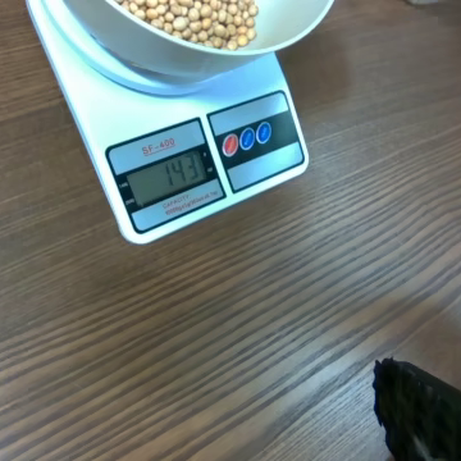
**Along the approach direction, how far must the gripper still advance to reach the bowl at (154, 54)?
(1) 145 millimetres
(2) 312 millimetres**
(1) 145 millimetres

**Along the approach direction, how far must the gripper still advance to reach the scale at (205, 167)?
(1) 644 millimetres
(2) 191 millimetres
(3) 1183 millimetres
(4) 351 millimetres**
(2) 191 millimetres

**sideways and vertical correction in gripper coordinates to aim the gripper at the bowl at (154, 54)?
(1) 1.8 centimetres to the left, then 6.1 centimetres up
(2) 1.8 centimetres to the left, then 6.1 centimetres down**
(1) 1.8 centimetres to the left, then 6.1 centimetres up

